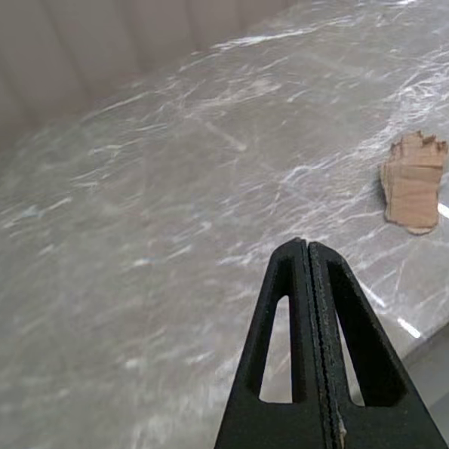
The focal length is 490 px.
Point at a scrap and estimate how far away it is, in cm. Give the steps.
Location: (414, 180)
Opposite edges: (379, 178), (440, 185)
Size in the image = sqrt((440 - 379)^2 + (185 - 178)^2) = 61 px
Actual size: about 5.1 cm
Distance from the camera = focal length * actual size / size in the image = 490 * 5.1 / 61 = 41.0 cm
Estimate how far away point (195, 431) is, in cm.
32.0
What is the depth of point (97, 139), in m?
0.546
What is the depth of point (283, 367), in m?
0.335
